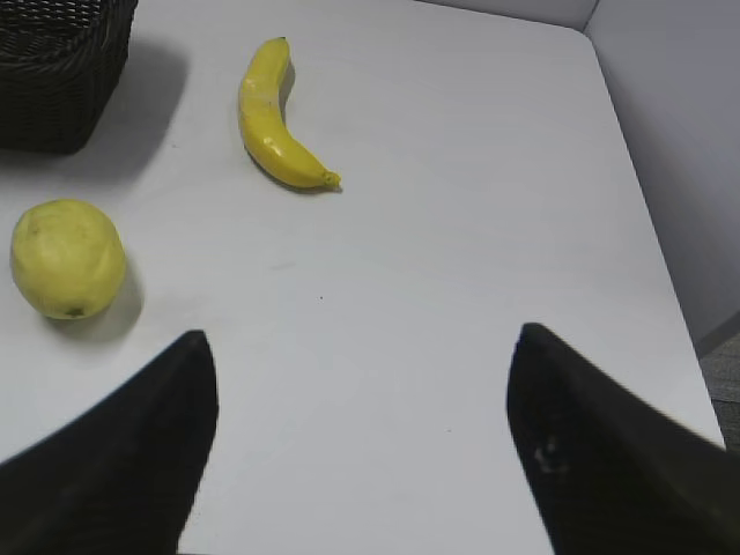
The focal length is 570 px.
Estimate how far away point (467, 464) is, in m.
0.344
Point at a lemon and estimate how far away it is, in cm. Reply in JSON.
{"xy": [67, 257], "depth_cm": 33.3}
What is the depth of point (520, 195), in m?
0.489
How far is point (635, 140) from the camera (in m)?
0.587
